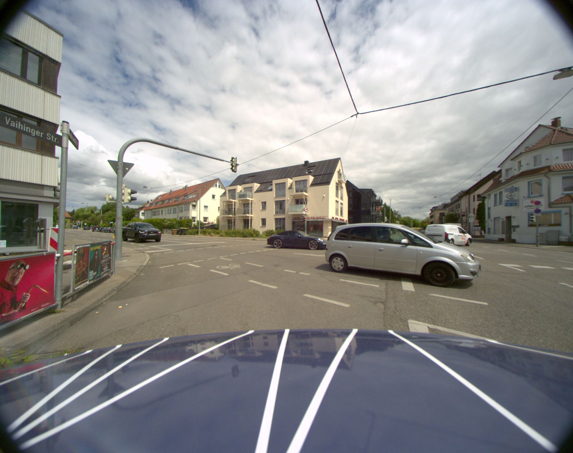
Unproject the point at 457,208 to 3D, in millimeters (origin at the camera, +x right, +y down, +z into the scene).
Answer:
(48572, -5722, 57681)

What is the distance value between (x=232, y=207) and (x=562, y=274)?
3637 centimetres

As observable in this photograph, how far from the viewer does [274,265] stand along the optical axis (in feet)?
27.8

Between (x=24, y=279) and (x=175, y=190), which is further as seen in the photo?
(x=175, y=190)

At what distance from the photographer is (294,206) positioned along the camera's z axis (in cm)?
2883

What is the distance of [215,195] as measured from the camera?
51.6 m

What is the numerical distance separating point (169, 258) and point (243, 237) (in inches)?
752

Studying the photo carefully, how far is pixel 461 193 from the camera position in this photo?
55268 mm

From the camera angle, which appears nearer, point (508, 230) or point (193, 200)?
point (508, 230)

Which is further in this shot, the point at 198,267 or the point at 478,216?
the point at 478,216

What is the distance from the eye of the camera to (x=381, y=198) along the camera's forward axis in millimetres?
47261

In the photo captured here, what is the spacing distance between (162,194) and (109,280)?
8117 centimetres

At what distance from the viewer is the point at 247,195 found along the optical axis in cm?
3335

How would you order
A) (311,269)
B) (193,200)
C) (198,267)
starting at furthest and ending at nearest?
(193,200), (198,267), (311,269)

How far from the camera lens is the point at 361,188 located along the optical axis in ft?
144

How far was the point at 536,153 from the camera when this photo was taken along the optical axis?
21.7 metres

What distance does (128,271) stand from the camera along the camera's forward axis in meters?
6.95

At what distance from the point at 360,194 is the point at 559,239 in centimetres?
2699

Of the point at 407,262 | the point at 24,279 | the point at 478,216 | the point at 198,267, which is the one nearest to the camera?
the point at 24,279

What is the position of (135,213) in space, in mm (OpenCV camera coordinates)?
(-50245, -5049, 66474)

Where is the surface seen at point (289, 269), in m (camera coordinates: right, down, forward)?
(0.08, 1.54, 7.71)

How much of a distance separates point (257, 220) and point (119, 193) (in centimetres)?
2601

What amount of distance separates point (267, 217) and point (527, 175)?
31.6 meters
